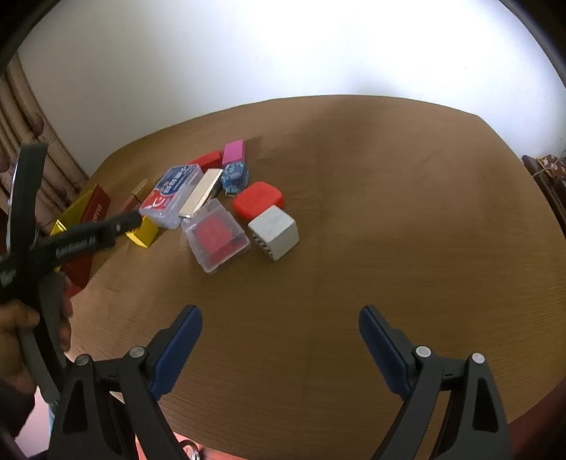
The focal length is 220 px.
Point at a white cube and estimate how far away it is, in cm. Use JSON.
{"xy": [274, 229], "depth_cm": 19.4}
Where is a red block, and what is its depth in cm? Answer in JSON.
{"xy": [260, 195], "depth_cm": 24.6}
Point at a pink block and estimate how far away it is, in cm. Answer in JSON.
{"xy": [234, 152], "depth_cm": 32.2}
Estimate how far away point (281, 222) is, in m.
0.195
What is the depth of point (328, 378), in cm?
14.4
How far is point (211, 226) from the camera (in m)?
0.230
